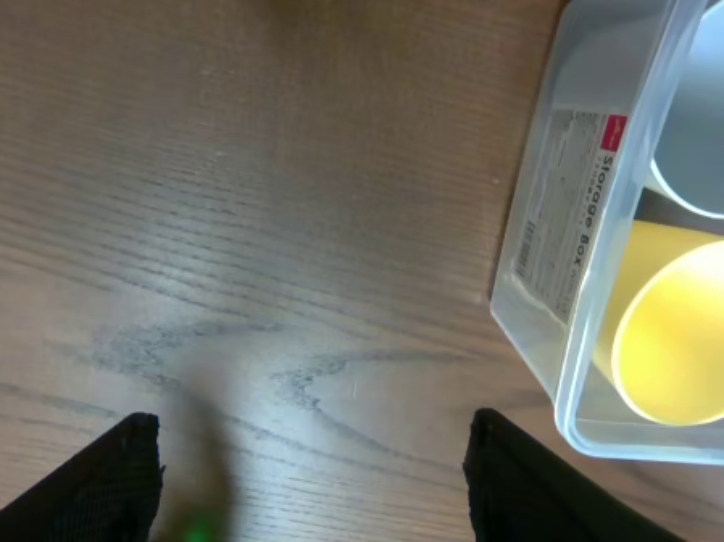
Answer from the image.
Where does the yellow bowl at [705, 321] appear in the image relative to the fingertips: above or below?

above

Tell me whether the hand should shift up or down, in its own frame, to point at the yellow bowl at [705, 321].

down

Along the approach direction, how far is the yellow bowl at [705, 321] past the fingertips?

4.6 inches

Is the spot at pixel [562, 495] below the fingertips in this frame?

yes

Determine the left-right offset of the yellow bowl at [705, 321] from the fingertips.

6.8 inches right

